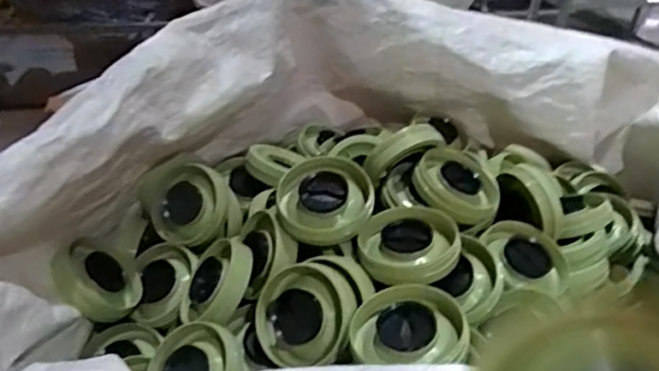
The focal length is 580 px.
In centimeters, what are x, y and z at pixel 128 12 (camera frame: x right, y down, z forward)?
(-69.7, -60.0, 201.3)

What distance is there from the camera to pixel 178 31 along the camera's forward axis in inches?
37.14

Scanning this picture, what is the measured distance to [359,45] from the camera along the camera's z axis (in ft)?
3.981

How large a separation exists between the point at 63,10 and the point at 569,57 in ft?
5.815

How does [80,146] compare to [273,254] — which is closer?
[80,146]

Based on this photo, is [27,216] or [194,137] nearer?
[27,216]

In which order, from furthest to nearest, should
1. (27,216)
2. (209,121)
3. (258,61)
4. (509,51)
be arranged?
(509,51) → (258,61) → (209,121) → (27,216)

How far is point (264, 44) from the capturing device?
1.061 m

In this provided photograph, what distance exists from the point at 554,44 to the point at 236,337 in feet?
2.806

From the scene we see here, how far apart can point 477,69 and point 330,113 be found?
34.2cm

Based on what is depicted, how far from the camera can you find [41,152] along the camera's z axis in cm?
65.0

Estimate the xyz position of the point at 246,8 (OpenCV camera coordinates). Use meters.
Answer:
(-0.147, -0.312, 1.025)

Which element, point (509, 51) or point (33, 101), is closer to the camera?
point (509, 51)

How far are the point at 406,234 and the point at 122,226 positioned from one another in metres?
0.503

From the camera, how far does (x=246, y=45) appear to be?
41.11 inches

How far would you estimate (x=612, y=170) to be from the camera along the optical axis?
4.338 feet

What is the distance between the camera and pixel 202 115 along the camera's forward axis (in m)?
0.910

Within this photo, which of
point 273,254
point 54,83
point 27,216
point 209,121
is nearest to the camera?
point 27,216

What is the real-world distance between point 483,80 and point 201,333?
74.8 cm

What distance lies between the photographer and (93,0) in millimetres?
2051

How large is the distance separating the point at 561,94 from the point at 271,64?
58.8 centimetres

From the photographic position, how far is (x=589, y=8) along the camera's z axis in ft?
7.696

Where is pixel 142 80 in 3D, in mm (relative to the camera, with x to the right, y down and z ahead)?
(-262, -146, 808)
